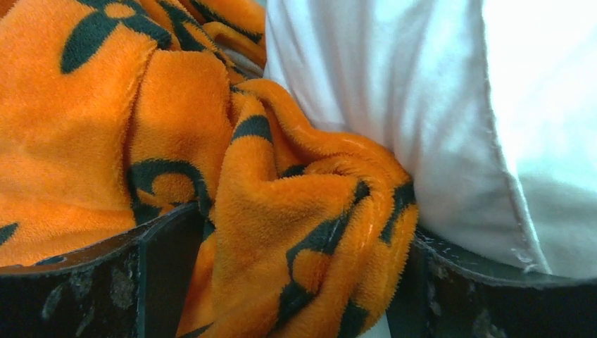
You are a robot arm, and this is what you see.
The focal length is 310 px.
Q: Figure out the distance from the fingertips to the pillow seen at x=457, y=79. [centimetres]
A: About 9.5 centimetres straight-line.
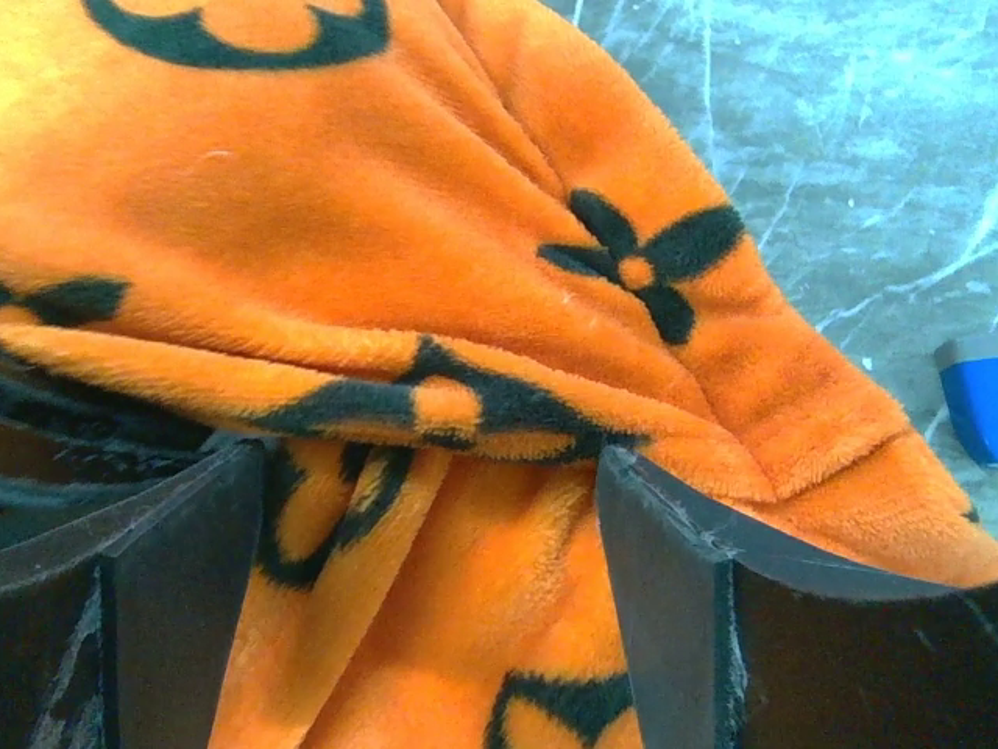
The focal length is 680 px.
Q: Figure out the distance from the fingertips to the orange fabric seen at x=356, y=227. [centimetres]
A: About 5.2 centimetres straight-line.
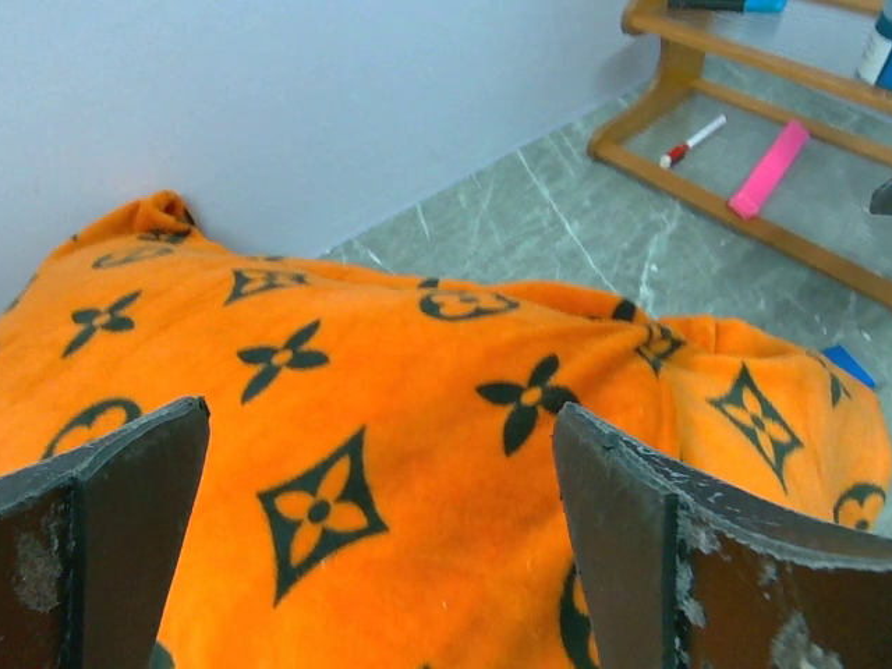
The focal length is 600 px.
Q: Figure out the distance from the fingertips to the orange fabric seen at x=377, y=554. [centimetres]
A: About 12.7 centimetres straight-line.
